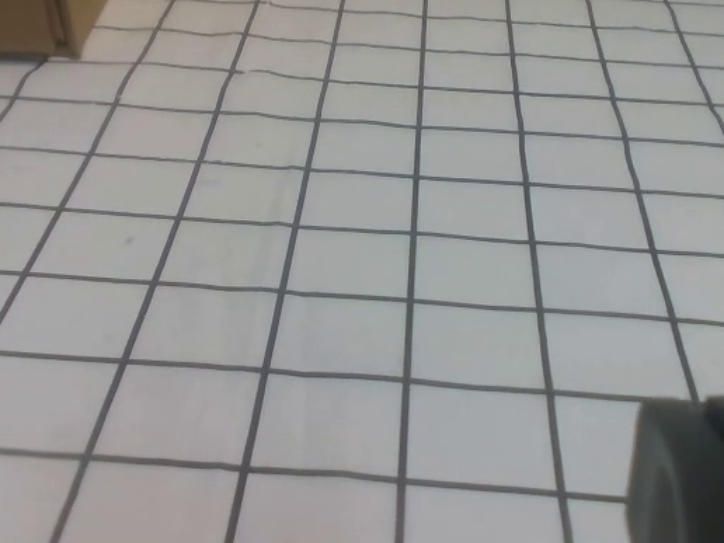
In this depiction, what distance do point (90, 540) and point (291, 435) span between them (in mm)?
65

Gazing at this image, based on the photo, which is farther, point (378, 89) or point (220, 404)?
point (378, 89)

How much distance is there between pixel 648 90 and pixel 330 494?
0.288 meters

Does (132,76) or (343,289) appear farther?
(132,76)

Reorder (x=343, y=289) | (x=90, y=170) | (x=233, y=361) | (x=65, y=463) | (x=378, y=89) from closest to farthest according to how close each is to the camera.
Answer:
1. (x=65, y=463)
2. (x=233, y=361)
3. (x=343, y=289)
4. (x=90, y=170)
5. (x=378, y=89)

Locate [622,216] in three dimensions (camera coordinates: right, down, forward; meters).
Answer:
(0.109, -0.023, 0.355)

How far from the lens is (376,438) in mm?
266

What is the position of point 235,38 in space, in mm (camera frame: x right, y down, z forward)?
(-68, -125, 463)

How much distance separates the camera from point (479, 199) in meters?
0.362

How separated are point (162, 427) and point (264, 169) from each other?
0.143 m

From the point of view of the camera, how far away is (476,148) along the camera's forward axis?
1.282ft

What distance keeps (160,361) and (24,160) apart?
0.456 ft

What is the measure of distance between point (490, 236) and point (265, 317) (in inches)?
3.92

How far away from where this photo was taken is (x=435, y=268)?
12.89 inches

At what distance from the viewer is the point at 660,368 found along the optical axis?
29.2cm

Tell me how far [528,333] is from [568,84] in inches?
7.26

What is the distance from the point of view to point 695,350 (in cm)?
29.9

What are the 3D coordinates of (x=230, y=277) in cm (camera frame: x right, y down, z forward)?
(-5.0, 0.2, 32.1)

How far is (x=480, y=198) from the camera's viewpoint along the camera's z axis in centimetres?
36.2

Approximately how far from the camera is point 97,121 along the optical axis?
1.304 ft

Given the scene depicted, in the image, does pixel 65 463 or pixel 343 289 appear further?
pixel 343 289

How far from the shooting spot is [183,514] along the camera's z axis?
244mm

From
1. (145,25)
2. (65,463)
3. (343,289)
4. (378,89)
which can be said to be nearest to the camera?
(65,463)
